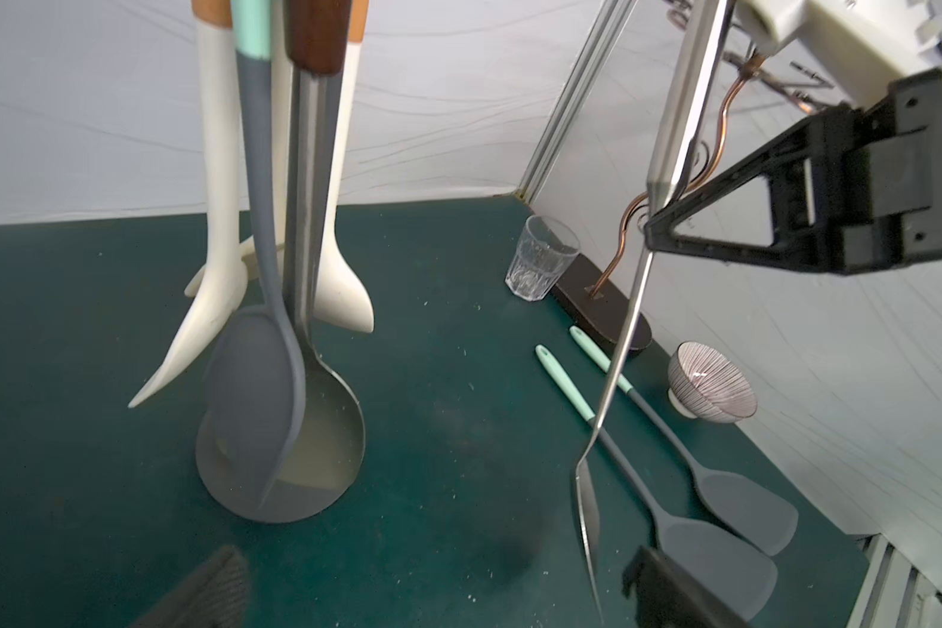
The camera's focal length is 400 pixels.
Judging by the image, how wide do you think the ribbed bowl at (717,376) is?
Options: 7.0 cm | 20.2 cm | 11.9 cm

11.9 cm

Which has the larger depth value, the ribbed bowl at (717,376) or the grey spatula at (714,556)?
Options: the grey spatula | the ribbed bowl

the ribbed bowl

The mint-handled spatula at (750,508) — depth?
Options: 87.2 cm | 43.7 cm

43.7 cm

